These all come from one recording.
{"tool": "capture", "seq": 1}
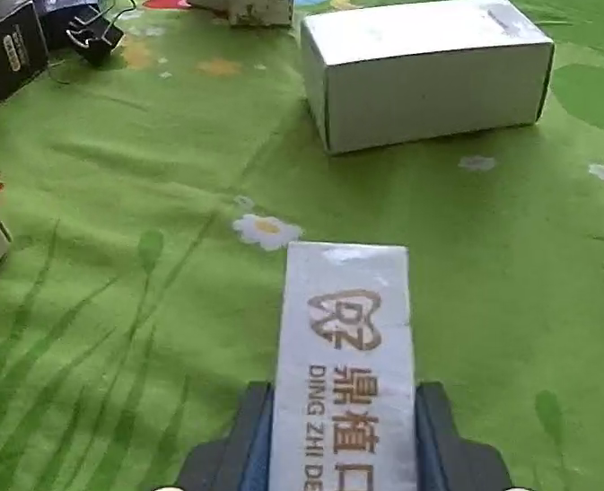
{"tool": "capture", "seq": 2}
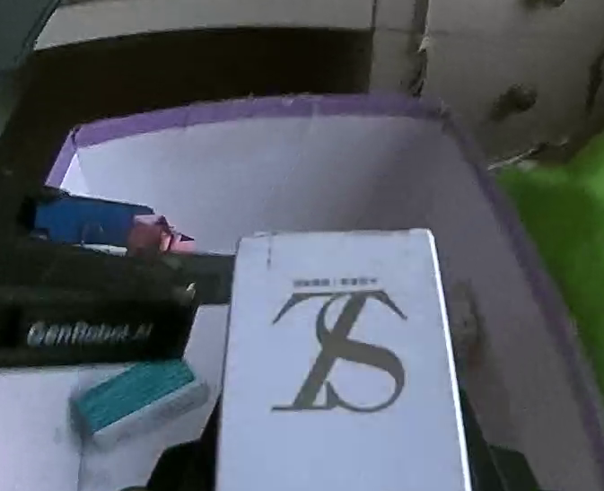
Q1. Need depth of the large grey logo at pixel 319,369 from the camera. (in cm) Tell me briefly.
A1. Roughly 9.7 centimetres from the viewpoint.

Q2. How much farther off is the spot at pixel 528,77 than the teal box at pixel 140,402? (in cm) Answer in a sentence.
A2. That's about 17.5 centimetres.

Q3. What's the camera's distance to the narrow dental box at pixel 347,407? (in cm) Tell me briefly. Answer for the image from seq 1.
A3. Roughly 11.1 centimetres.

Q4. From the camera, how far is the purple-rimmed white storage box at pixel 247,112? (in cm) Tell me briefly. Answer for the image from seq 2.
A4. Depth: 34.5 centimetres.

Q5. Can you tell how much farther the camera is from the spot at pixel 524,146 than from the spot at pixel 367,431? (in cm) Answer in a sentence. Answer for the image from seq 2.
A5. Depth difference is 43.7 centimetres.

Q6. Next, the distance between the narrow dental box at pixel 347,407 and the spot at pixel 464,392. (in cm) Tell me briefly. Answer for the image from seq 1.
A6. About 3.7 centimetres.

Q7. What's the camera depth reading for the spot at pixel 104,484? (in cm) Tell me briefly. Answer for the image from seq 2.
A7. Maybe 27.7 centimetres.

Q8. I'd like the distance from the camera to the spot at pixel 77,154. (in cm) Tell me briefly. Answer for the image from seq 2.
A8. 33.6 centimetres from the camera.

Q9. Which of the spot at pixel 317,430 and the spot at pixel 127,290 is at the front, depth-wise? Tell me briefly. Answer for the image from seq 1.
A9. Looks like the spot at pixel 317,430.

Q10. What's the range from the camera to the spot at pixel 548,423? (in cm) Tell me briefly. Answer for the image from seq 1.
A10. 12.2 centimetres.

